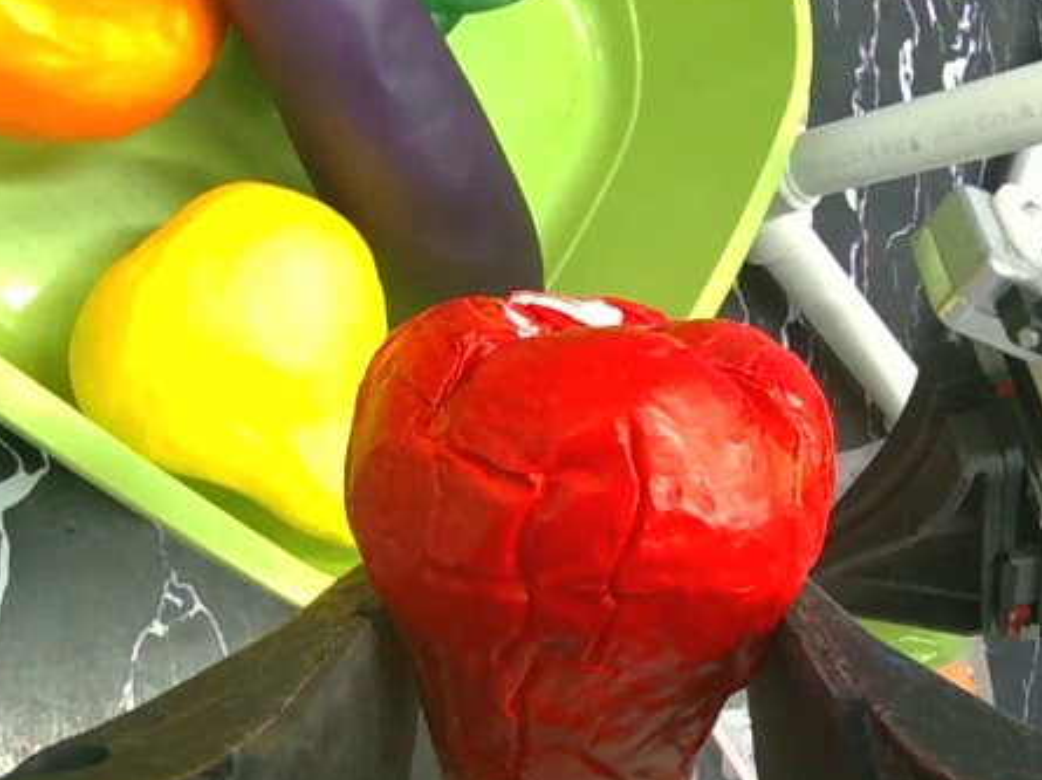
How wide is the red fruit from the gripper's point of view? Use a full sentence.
The red fruit has a width of 52 mm.
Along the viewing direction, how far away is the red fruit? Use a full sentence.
From the look of it, the red fruit is 99 mm from the camera.
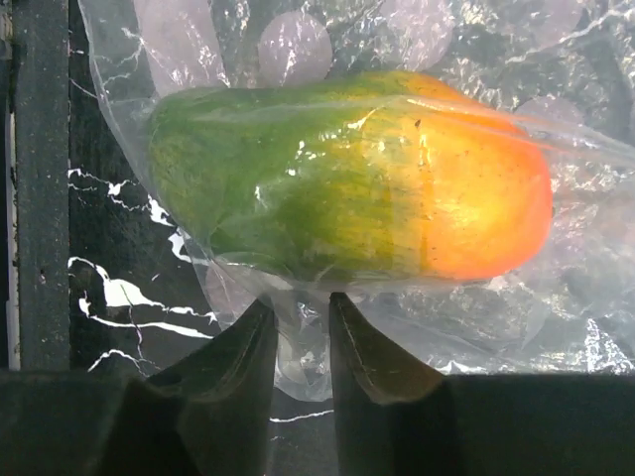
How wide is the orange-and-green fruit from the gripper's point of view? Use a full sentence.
The orange-and-green fruit has a width of 56 mm.
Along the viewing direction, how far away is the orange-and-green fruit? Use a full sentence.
From the look of it, the orange-and-green fruit is 108 mm from the camera.
